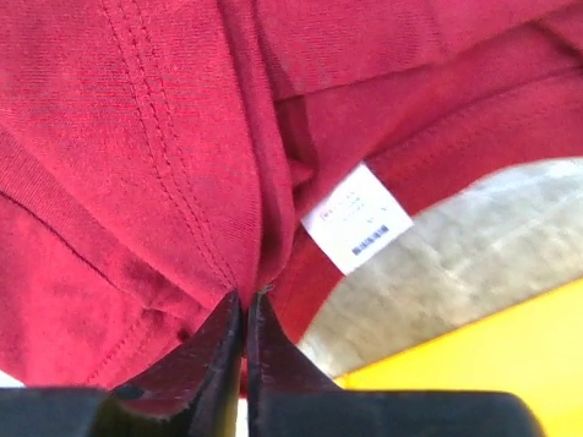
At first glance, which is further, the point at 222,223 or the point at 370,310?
the point at 370,310

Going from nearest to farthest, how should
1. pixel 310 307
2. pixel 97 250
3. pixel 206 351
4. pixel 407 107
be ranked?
1. pixel 206 351
2. pixel 407 107
3. pixel 97 250
4. pixel 310 307

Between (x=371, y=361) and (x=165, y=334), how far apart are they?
3.31 inches

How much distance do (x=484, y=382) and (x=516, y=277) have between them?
4.1 centimetres

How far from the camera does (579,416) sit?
124 millimetres

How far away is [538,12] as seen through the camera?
0.11 meters

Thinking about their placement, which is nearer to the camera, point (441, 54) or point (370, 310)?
point (441, 54)

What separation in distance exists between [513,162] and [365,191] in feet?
0.14

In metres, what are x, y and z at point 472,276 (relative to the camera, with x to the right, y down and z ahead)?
(0.063, 0.020, 0.171)

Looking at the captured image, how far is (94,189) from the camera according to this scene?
0.12 m

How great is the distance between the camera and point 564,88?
13.0cm

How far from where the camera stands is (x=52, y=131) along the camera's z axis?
0.389 feet

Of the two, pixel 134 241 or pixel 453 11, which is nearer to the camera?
pixel 453 11

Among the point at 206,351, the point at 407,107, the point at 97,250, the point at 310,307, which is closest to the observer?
the point at 206,351

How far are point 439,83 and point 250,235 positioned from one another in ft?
0.21

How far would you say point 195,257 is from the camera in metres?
0.14

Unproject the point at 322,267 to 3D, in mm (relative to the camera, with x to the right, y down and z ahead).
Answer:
(10, 17, 162)

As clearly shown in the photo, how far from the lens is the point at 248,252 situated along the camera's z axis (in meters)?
0.13

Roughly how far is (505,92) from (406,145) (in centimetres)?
2.8

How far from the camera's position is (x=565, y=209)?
15.7 cm

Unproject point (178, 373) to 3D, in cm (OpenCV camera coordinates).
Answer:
(-2.0, 2.7, 8.2)

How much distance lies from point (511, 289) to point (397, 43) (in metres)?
0.10

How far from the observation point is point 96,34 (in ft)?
0.37
